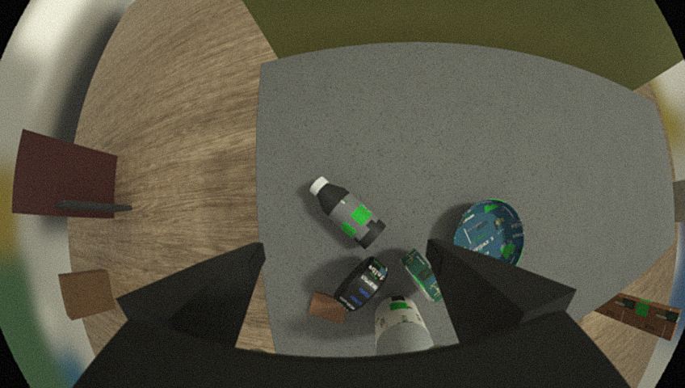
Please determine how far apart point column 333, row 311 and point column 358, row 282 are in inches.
4.6 inches

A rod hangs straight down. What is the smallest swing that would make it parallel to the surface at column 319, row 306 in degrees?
90°

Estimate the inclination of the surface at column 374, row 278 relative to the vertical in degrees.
52°

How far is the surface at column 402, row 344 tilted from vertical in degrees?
30°

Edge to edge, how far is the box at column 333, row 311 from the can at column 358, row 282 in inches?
0.6 inches

